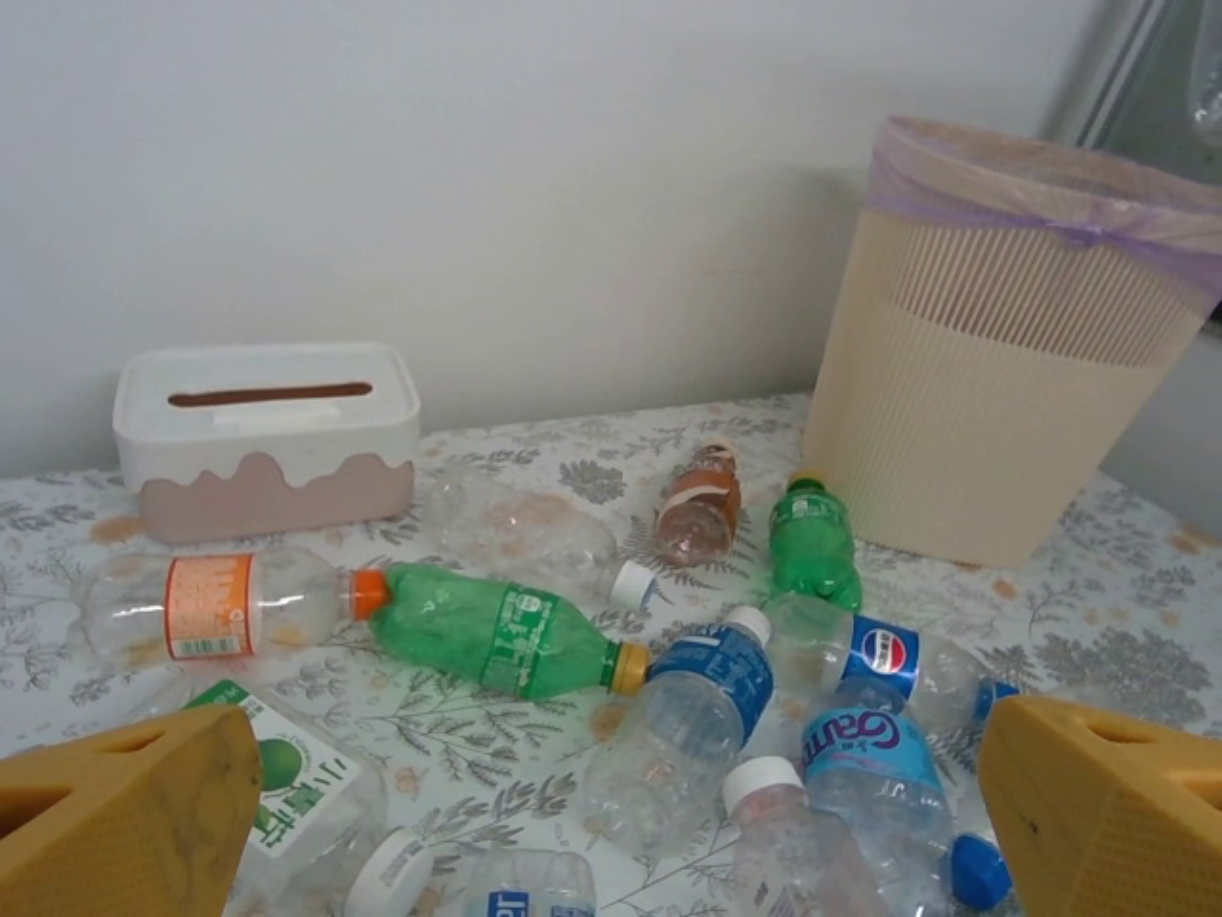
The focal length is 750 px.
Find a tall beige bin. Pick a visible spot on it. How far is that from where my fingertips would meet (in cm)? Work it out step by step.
Where the fingertips would meet: at (618, 739), depth: about 9.3 cm
Tall beige bin: at (1033, 281), depth: about 48.4 cm
Forward = object depth - fingertip depth = 48.4 - 9.3 = 39.1 cm
Right of the fingertips: about 27.8 cm
Down from the fingertips: about -15.0 cm
Distance = sqrt(forward^2 + right^2 + down^2) = sqrt(39.1^2 + 27.8^2 + (-15.0)^2) = 50.3 cm
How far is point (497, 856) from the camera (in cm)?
31.8
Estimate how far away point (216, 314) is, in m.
0.59
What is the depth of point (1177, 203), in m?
0.58
